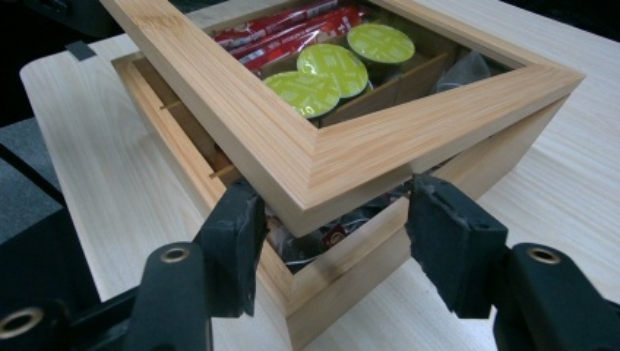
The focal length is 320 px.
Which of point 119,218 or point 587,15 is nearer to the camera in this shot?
point 119,218

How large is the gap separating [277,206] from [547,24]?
518 mm

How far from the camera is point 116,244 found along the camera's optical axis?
22.1 centimetres

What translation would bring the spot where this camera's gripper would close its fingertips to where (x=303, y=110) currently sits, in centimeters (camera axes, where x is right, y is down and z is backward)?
(-1.2, -4.4, -7.2)

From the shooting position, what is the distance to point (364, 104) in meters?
0.21

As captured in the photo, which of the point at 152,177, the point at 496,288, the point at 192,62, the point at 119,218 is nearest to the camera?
the point at 496,288

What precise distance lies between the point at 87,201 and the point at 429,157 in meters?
0.26

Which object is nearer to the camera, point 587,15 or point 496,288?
point 496,288

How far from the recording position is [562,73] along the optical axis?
0.653ft

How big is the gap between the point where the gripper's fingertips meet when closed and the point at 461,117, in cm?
6.1

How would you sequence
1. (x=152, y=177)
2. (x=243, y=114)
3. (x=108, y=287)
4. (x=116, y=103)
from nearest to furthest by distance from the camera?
(x=243, y=114) → (x=108, y=287) → (x=152, y=177) → (x=116, y=103)

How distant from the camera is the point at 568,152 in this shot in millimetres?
276

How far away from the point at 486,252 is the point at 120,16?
202 millimetres

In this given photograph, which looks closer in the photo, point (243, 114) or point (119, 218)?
point (243, 114)

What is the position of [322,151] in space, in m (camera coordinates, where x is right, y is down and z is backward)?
(0.004, -0.007, -0.091)

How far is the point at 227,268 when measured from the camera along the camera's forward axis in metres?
0.07

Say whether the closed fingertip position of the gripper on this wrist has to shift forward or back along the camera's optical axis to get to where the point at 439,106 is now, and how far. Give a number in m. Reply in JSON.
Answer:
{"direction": "forward", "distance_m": 0.022}

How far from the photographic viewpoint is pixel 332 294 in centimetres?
13.9

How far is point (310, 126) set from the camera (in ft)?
0.32

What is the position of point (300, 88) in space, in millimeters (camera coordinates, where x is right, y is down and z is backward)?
(-6, -54, -198)

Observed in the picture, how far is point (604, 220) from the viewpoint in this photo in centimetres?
23.3

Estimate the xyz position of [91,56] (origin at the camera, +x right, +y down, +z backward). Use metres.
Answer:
(-0.259, -0.141, -0.375)

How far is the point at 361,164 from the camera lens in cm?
9.0

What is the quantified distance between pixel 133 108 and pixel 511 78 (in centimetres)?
31.9

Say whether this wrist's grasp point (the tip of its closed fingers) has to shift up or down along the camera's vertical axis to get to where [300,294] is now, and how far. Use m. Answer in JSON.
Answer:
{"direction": "down", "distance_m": 0.040}

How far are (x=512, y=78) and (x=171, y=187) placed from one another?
0.25 meters

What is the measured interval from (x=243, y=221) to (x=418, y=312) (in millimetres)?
162
